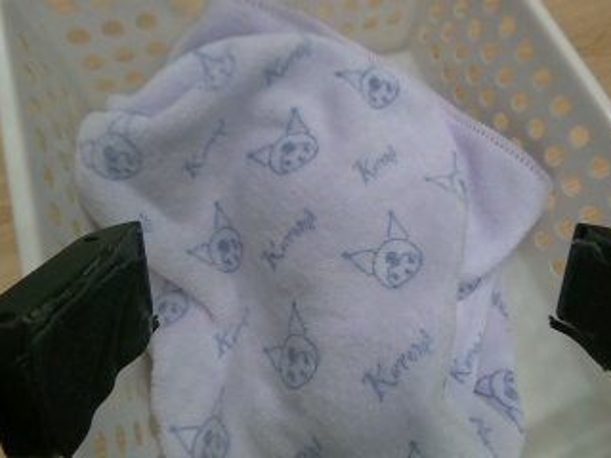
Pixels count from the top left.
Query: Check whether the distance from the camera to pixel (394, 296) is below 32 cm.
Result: Yes
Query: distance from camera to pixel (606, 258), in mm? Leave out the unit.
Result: 76
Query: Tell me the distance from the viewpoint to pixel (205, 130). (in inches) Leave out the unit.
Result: 6.3
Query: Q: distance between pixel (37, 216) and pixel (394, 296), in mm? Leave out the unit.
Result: 117
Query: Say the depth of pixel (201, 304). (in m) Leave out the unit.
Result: 0.177
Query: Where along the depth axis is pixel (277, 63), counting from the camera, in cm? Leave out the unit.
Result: 16.8
